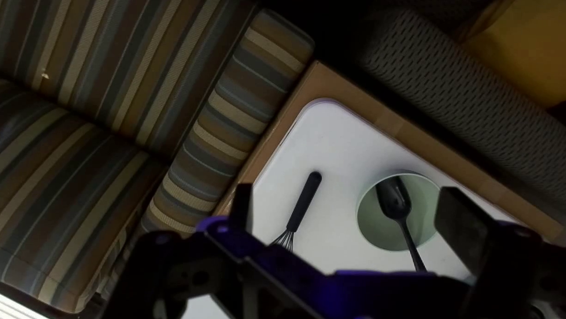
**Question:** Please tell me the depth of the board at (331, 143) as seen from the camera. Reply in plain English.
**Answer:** Along the camera's viewing axis, the board at (331, 143) is 60.3 cm out.

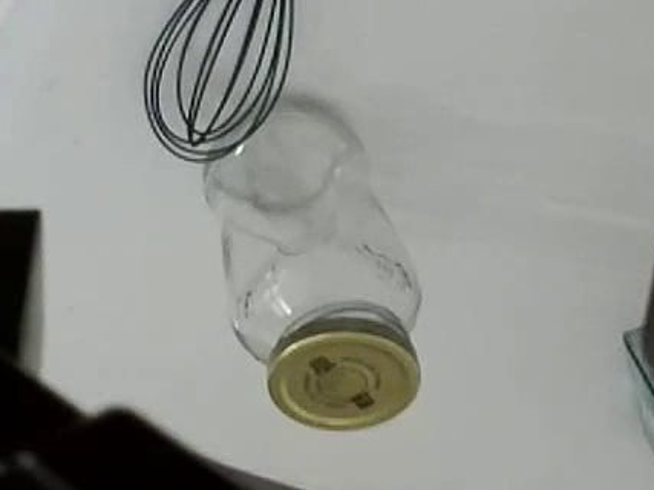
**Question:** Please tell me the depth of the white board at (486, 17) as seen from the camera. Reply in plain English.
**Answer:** Along the camera's viewing axis, the white board at (486, 17) is 61.8 cm out.

